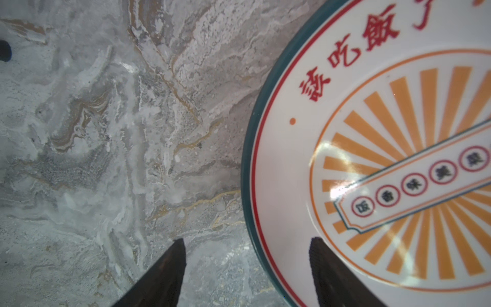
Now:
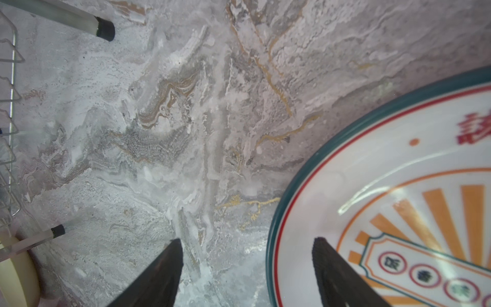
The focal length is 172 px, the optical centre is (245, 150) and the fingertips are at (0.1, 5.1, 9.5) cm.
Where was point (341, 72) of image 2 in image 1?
[231, 84]
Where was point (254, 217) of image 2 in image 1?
[183, 223]
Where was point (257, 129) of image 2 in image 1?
[172, 139]
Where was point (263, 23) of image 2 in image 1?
[163, 44]
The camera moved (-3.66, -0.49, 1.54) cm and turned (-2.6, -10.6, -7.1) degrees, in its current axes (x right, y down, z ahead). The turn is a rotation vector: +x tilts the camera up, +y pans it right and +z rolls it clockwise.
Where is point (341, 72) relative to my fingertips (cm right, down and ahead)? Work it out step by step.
In image 1: (231, 84)
Lens distortion: small
Corrected for the turn = (231, 84) rotated by (2.6, 10.6, 7.1) degrees = (272, 75)
Disparity in x = 272 - 341 = -69 px
Pixels from centre = 272 - 245 = 27 px
Depth = (focal length · move right - pixels from centre · move ahead) / disparity = (172 · (-3.66) - 27 · 1.54) / (-69) = (-629.52 - 41.58) / (-69) = -671.1 / (-69) = 9.7 cm
Right of the camera ≈ 5.4 cm
Down from the camera ≈ -4.1 cm
Offset = (right, down, depth) - fingertips = (5.4, -4.1, 9.7) - (0.1, 5.1, 9.5) = (5.3, -9.2, 0.2) cm
If I closed now, would that point be between the fingertips? no
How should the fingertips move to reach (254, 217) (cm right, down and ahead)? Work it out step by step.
In image 1: (183, 223)
Lens distortion: small
Corrected for the turn = (183, 223) rotated by (2.6, 10.6, 7.1) degrees = (210, 205)
Disparity in x = 210 - 254 = -44 px
Pixels from centre = 210 - 245 = -35 px
Depth = (focal length · move right - pixels from centre · move ahead) / disparity = (172 · (-3.66) - (-35) · 1.54) / (-44) = (-629.52 - (-53.9)) / (-44) = -575.62 / (-44) = 13.1 cm
Right of the camera ≈ 0.7 cm
Down from the camera ≈ 4.7 cm
Offset = (right, down, depth) - fingertips = (0.7, 4.7, 13.1) - (0.1, 5.1, 9.5) = (0.6, -0.4, 3.6) cm
If I closed now, would that point be between the fingertips? no
